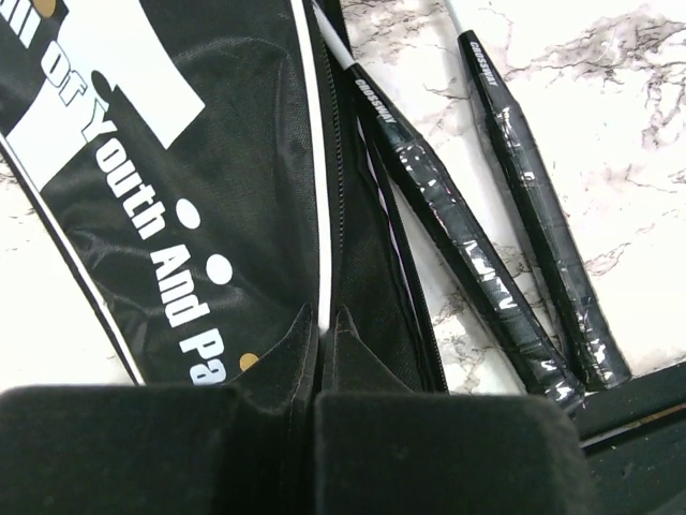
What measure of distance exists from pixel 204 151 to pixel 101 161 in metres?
0.052

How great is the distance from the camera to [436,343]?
0.227 metres

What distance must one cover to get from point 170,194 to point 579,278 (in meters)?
0.209

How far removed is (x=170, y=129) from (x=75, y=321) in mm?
104

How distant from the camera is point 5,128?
7.74 inches

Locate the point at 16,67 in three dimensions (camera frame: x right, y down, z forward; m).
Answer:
(-0.154, -0.092, 0.195)

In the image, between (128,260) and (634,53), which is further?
(634,53)

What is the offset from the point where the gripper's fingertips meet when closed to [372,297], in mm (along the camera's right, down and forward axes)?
(20, -1, 70)

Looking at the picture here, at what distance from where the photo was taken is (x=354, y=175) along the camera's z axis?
220 millimetres

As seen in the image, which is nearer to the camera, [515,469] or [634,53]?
[515,469]

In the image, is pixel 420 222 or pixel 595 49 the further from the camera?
pixel 595 49

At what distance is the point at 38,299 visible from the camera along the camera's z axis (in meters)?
0.199

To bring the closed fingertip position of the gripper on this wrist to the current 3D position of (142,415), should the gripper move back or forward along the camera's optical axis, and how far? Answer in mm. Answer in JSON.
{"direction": "back", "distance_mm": 117}

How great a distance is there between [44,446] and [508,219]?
0.245 meters

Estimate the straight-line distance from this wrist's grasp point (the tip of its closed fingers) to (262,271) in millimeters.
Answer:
41

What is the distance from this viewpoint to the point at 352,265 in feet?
0.710

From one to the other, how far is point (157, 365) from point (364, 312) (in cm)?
10.2

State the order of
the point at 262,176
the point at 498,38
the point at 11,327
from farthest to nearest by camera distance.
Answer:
the point at 498,38, the point at 11,327, the point at 262,176

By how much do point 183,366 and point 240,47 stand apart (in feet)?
0.463

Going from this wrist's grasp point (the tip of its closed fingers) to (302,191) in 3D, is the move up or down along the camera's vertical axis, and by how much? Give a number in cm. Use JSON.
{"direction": "up", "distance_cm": 4.6}

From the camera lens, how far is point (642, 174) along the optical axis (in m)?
0.260

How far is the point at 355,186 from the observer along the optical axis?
0.723ft

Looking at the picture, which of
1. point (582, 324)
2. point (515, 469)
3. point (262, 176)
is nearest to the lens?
point (515, 469)

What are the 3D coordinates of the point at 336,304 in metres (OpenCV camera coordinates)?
(-0.003, 0.013, 0.135)

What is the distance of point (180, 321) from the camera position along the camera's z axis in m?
0.188

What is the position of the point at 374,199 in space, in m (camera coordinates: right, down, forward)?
(0.015, -0.034, 0.222)

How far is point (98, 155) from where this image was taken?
0.633 ft
